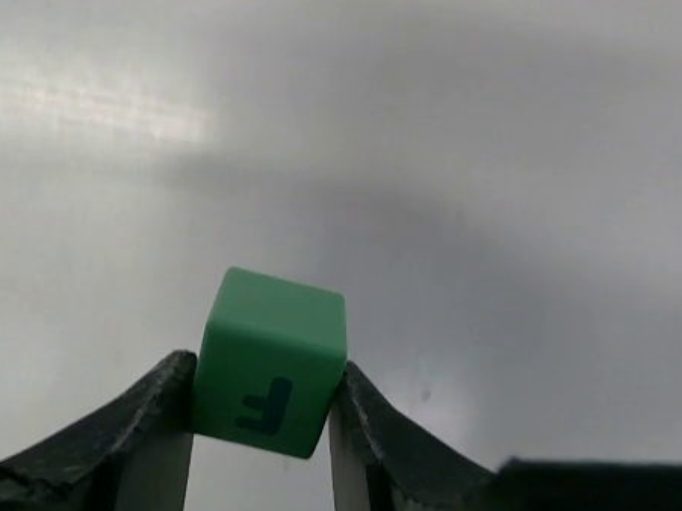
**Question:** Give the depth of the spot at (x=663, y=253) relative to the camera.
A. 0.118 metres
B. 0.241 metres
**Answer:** B

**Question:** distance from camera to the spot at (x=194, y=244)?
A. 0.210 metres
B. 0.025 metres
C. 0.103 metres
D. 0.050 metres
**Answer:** A

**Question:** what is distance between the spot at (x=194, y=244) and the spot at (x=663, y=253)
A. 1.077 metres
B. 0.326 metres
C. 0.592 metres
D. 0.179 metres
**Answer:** D

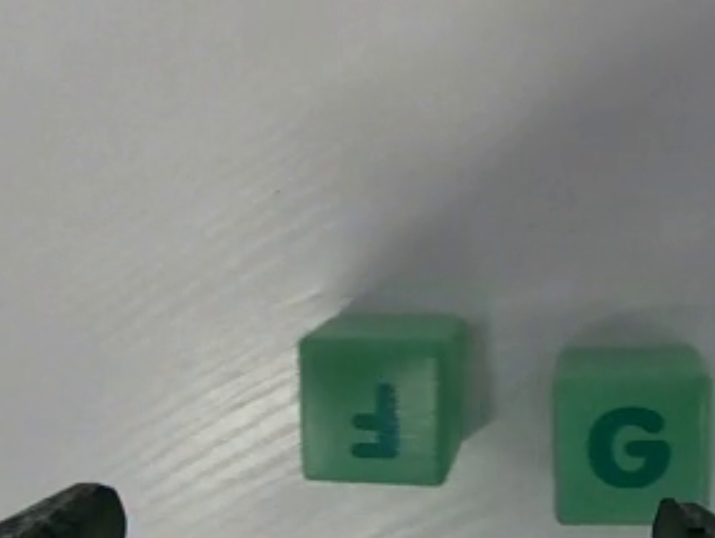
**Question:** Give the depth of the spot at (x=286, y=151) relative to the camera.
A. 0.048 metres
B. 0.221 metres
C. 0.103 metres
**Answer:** B

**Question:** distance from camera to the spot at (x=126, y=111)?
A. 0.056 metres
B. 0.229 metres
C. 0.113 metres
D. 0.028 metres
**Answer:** B

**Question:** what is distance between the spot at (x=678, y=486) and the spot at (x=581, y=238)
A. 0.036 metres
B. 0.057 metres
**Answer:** B

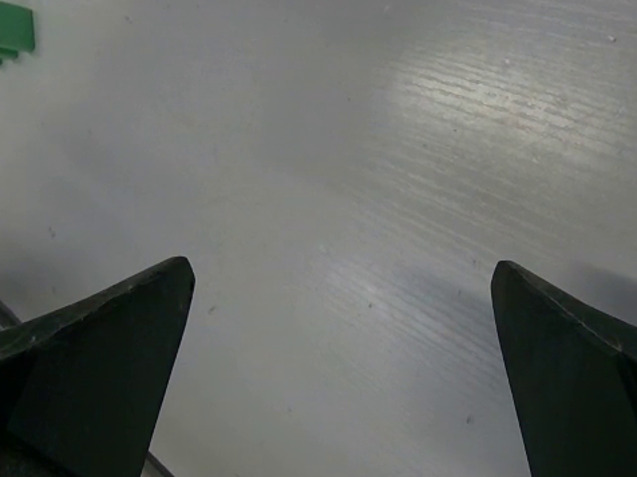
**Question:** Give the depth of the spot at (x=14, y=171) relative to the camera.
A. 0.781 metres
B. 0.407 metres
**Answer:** B

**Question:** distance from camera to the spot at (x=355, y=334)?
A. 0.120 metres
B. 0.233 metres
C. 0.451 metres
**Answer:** B

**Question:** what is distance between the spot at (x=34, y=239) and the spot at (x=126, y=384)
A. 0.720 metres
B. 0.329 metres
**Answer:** B

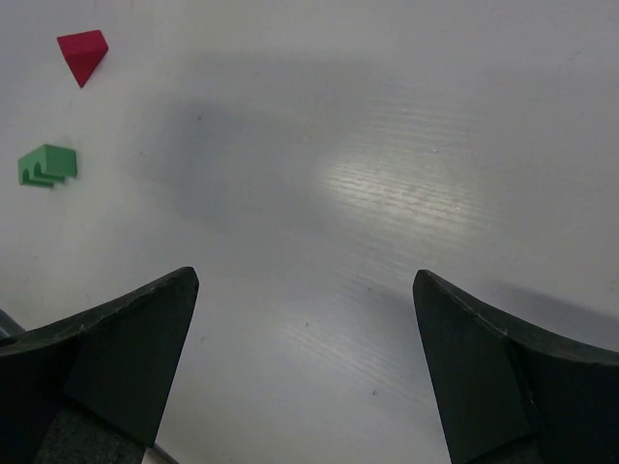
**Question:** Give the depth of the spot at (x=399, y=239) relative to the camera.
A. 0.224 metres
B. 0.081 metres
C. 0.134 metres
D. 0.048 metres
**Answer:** A

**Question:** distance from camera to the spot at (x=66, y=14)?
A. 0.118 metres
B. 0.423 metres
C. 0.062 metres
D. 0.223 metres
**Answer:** B

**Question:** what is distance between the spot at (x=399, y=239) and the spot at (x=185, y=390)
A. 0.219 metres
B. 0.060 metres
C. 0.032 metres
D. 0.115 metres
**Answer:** A

